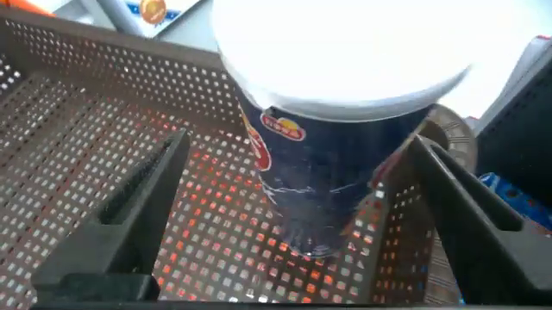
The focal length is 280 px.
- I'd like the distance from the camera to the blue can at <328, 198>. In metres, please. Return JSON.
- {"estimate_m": 0.105}
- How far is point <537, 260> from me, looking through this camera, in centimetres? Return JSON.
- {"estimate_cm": 7.0}
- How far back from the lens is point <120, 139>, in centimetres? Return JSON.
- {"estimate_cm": 31.9}
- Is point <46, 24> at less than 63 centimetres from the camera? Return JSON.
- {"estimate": true}
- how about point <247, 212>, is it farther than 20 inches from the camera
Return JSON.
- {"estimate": false}
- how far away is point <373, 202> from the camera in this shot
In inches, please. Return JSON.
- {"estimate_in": 10.2}
